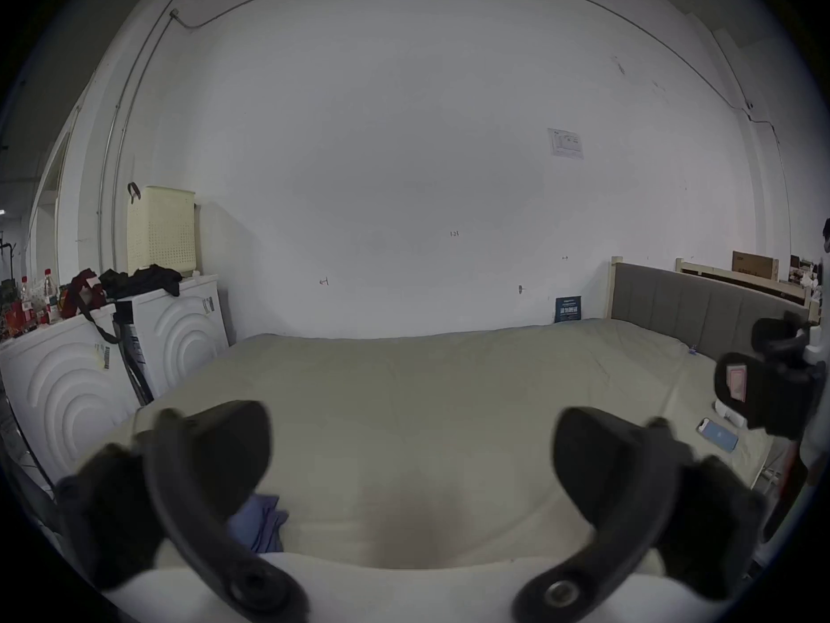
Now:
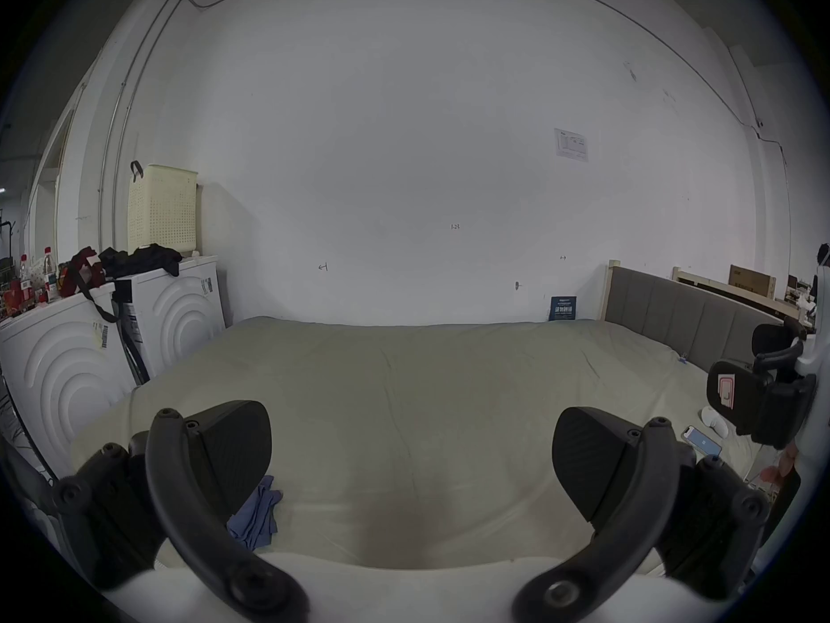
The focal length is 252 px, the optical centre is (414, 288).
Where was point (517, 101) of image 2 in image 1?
[508, 104]
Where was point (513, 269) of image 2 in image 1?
[515, 273]
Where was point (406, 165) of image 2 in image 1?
[401, 175]
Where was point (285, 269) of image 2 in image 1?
[286, 285]
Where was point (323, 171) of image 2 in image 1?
[318, 186]
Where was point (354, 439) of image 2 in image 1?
[360, 455]
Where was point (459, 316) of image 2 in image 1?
[464, 324]
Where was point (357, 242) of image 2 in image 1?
[357, 255]
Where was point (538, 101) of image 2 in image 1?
[529, 101]
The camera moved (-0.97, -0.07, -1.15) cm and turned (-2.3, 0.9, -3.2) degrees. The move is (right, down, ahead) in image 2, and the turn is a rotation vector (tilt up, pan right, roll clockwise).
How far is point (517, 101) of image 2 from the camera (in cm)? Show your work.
Same point in image 1: (508, 104)
Lens distortion: too large to triangulate
Depth ≈ 100.6 cm
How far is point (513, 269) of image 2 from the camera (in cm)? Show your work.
Same point in image 1: (515, 273)
Lens distortion: small
Corrected for the turn = (515, 273) rotated by (2.3, -0.9, 3.2) degrees = (512, 268)
Disparity in x = 512 - 513 = -1 px, too small to triangulate
Depth ≈ 120.0 cm
